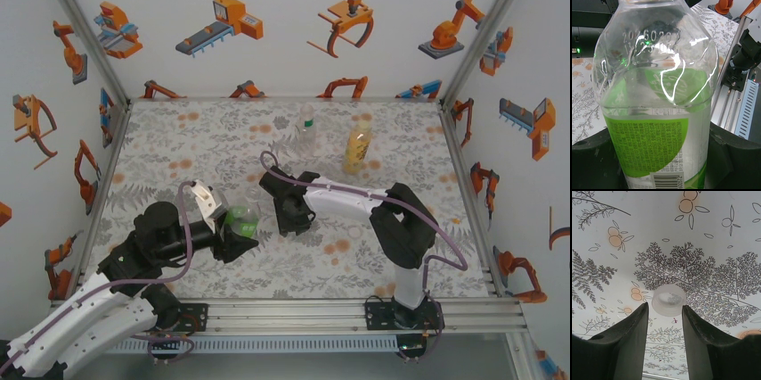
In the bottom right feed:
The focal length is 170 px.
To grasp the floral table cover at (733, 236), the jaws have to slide right.
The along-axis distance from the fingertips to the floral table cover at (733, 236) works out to 1 inch.
